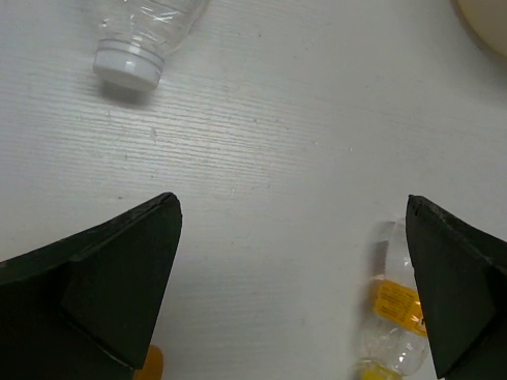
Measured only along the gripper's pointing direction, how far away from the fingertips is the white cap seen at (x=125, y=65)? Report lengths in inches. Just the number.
4.5
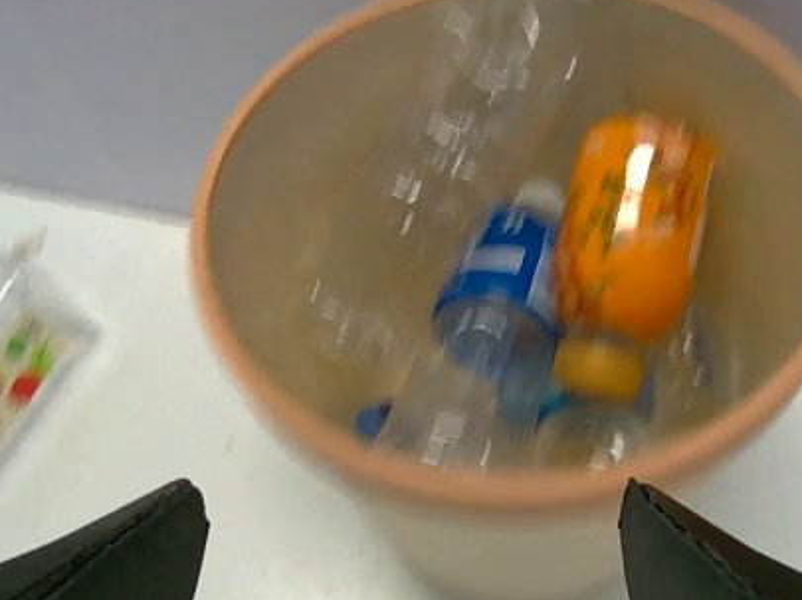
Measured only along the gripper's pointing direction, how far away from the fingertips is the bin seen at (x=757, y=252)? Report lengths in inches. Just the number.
7.0
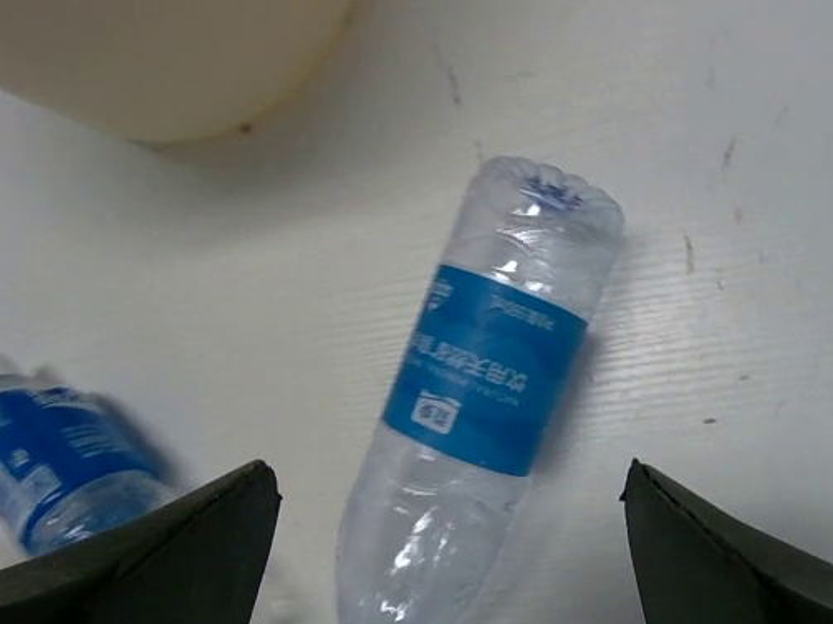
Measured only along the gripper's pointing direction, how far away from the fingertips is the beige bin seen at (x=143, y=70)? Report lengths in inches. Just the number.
7.4
